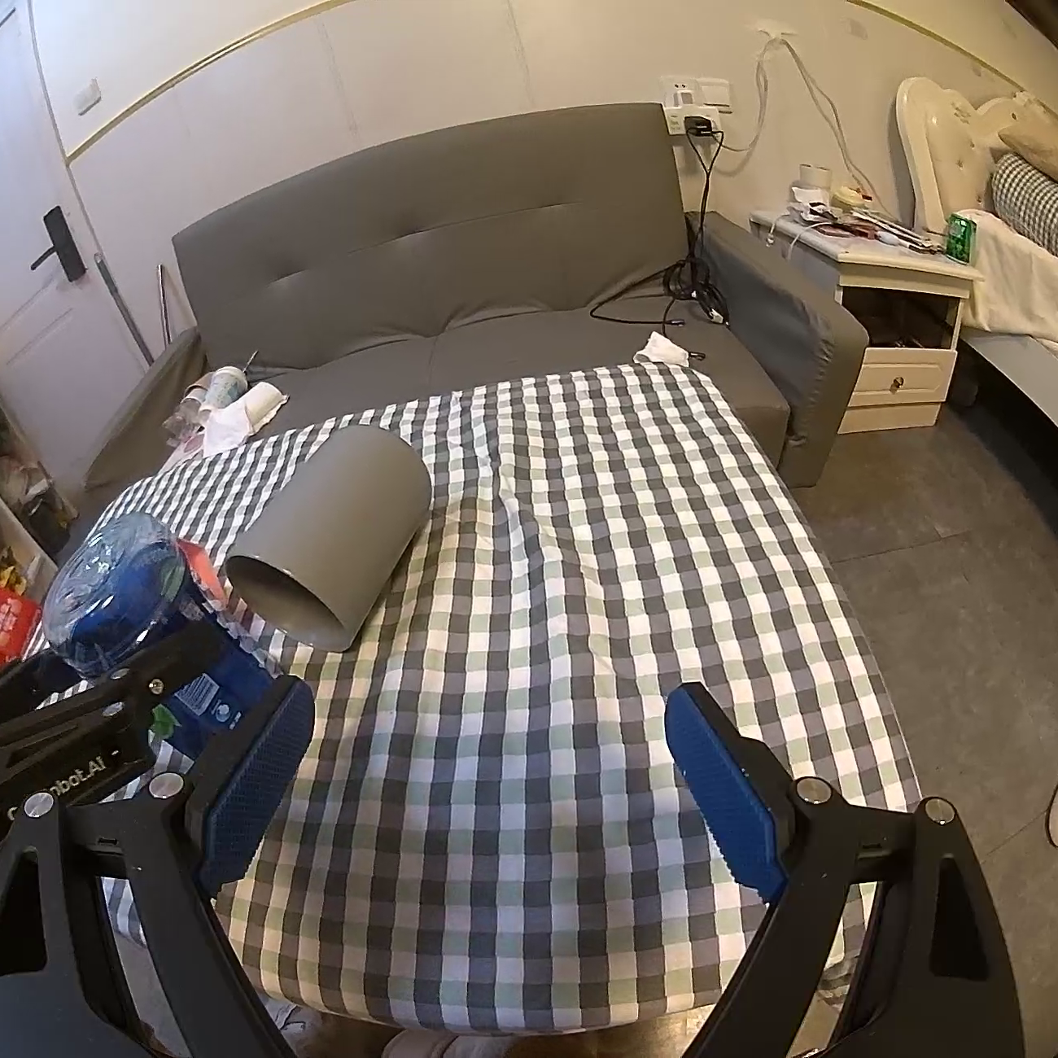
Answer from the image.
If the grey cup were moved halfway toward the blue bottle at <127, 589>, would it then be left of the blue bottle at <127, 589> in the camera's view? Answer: no
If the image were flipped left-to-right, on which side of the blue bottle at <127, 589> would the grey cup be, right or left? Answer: left
